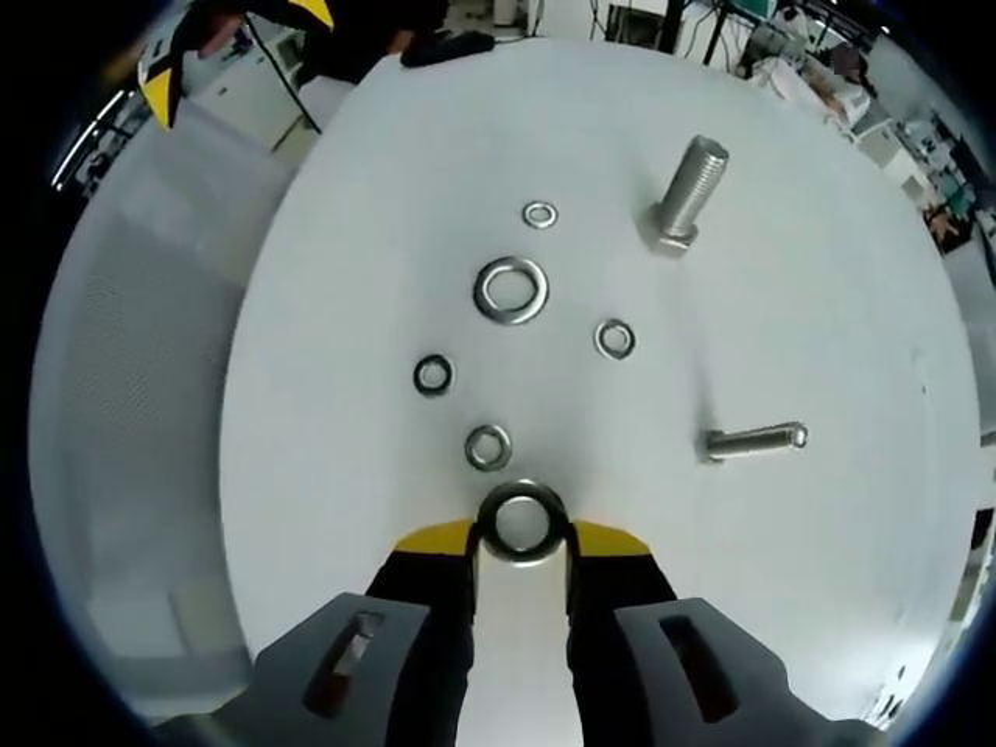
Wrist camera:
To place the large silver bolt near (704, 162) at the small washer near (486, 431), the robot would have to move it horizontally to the left in the image.
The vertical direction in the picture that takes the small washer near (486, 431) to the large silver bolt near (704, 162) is up.
